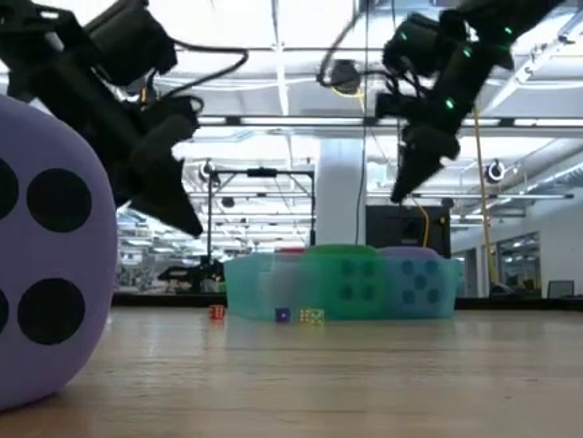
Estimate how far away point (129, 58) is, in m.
0.416
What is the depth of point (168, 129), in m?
0.366
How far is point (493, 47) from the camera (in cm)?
50.2
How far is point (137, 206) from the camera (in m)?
0.450
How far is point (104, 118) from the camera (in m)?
0.406
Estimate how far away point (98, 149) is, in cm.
41.3
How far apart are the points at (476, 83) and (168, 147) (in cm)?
36.7
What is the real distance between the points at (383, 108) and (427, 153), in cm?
7.9
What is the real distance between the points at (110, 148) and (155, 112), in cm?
5.8
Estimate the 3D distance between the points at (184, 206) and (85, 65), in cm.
15.8
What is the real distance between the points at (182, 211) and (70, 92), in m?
0.145
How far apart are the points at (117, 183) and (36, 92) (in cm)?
11.5
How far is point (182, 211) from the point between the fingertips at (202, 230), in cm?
3.1
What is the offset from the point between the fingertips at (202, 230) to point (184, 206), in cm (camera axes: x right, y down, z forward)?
-1.4, -2.4, -1.8
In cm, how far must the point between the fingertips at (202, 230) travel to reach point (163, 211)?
4.6
